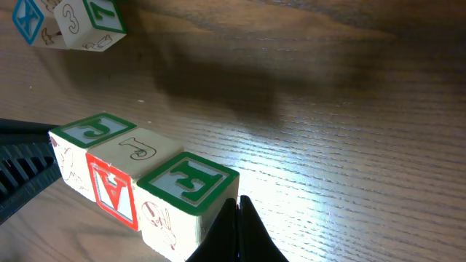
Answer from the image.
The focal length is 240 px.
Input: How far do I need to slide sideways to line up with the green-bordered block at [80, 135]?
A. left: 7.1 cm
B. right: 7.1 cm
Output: A. left: 7.1 cm
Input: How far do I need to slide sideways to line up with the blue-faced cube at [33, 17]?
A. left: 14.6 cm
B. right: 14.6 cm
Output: A. left: 14.6 cm
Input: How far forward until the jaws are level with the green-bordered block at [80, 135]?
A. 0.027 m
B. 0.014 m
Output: A. 0.027 m
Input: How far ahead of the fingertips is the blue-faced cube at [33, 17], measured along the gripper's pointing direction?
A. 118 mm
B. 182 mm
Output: A. 118 mm
